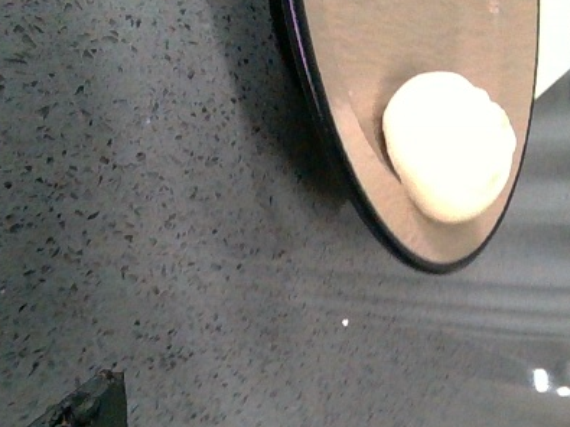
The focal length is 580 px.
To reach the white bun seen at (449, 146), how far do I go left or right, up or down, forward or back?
Move the gripper 1.7 in right, 0.2 in up and 4.6 in forward.

